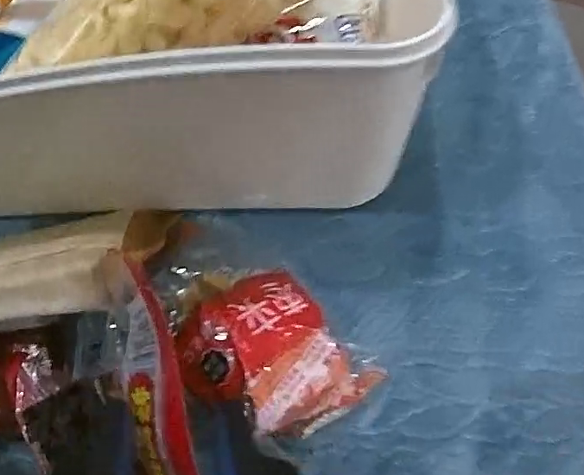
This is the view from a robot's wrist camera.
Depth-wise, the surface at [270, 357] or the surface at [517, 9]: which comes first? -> the surface at [270, 357]
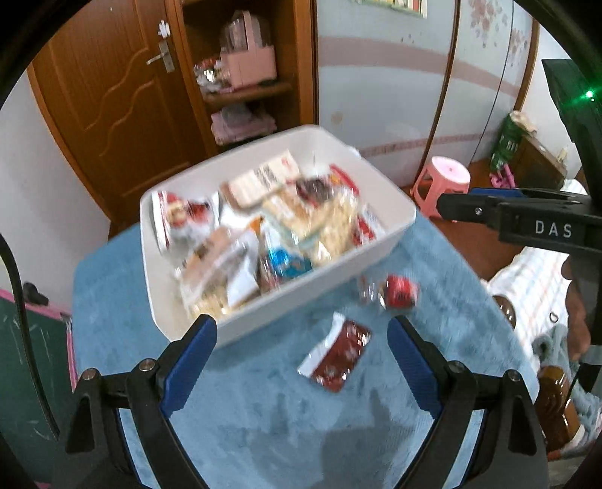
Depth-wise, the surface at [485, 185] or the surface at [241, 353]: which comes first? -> the surface at [241, 353]
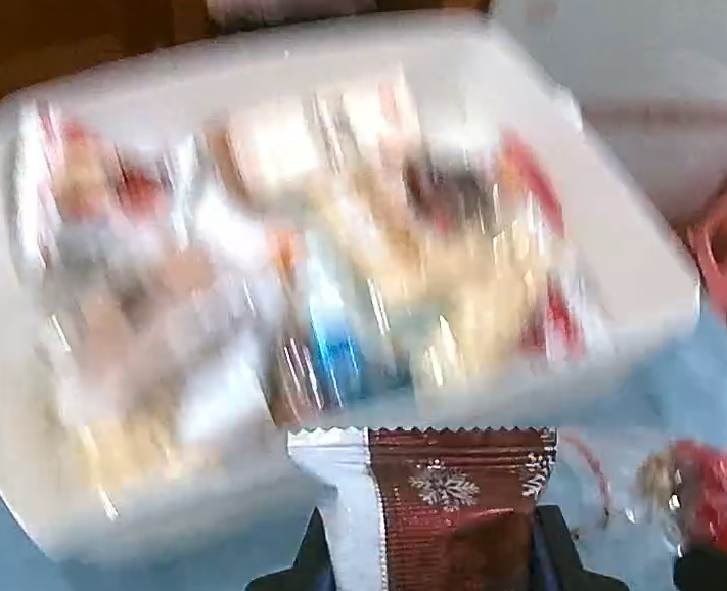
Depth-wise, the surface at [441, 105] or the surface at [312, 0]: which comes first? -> the surface at [441, 105]
